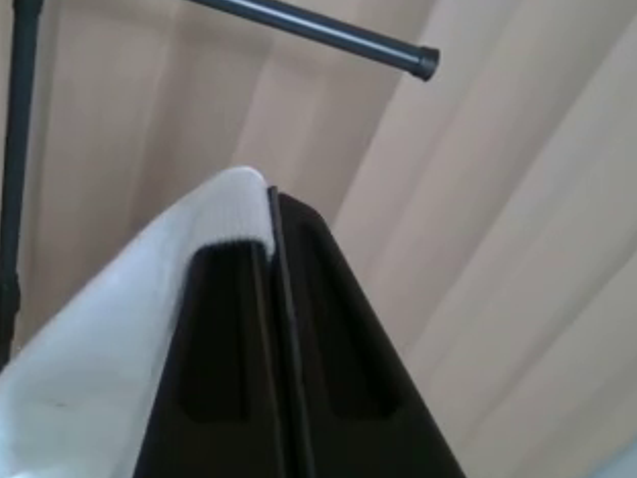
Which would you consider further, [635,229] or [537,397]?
[537,397]

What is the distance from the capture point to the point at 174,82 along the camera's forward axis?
2.617ft

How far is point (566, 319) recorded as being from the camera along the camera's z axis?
1.01 m

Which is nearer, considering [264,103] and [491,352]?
[264,103]

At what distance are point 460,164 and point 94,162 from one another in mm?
467

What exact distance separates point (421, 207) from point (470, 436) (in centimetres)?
52.2

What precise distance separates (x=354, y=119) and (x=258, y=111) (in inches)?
4.51

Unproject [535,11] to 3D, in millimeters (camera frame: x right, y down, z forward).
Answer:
(216, -232, 719)

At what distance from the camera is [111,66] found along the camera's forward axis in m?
0.78

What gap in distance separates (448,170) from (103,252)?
498 millimetres

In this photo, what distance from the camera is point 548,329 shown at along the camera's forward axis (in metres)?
1.03

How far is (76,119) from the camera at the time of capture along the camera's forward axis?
81.8cm

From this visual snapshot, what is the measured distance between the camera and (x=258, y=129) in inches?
32.40

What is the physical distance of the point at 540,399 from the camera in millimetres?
1134

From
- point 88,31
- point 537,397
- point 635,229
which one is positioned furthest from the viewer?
point 537,397

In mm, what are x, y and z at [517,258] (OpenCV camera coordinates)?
(258, 25, 937)

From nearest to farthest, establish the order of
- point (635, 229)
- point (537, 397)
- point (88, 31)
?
1. point (88, 31)
2. point (635, 229)
3. point (537, 397)

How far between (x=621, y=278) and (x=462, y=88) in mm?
369

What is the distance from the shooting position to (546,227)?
90.0 cm

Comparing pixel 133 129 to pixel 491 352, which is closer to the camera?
pixel 133 129

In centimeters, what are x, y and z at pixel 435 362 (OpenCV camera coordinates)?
(17.8, 19.2, 108.7)

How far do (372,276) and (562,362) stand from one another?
33.5 centimetres

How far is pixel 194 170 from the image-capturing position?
2.829ft
